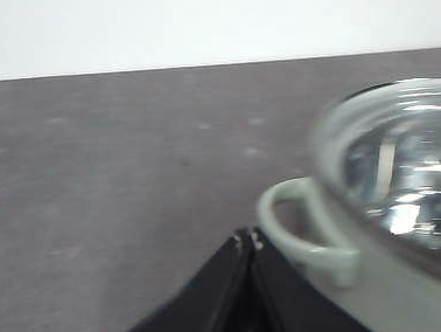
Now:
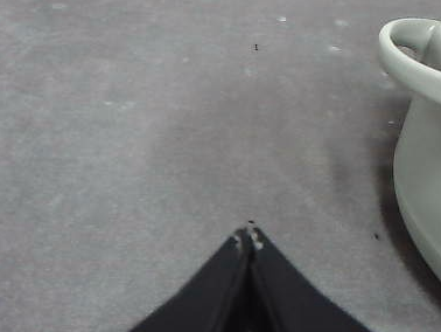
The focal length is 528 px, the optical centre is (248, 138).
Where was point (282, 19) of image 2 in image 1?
[204, 126]
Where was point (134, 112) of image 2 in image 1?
[82, 257]
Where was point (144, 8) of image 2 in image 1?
[77, 138]
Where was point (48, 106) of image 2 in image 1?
[3, 267]
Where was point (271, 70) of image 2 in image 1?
[198, 186]
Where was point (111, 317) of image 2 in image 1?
out of view
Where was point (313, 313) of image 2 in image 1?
on the gripper
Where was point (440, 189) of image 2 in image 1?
hidden
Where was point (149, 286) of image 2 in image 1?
out of view
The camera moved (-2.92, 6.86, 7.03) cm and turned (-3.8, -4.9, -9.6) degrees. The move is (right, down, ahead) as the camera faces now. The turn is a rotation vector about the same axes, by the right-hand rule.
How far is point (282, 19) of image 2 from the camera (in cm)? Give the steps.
Match in image 1: (204, 126)
Lens distortion: small
Without the rotation = (204, 126) rotated by (3.8, 4.9, 9.6) degrees = (255, 88)
Disparity in y = 88 - 19 = 69 px
Pixels from centre = 88 - 138 = -50 px
Depth = (focal length * move down - pixels from centre * move ahead) / disparity = (528 * 6.86 - (-50) * 7.03) / 69 = (3622.08 - (-351.5)) / 69 = 3973.58 / 69 = 57.6 cm
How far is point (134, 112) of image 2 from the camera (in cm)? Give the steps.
Match in image 1: (82, 257)
Lens distortion: small
Without the rotation = (82, 257) rotated by (3.8, 4.9, 9.6) degrees = (118, 194)
Disparity in y = 194 - 112 = 82 px
Pixels from centre = 194 - 138 = 56 px
Depth = (focal length * move down - pixels from centre * move ahead) / disparity = (528 * 6.86 - 56 * 7.03) / 82 = (3622.08 - 393.68) / 82 = 3228.4 / 82 = 39.4 cm
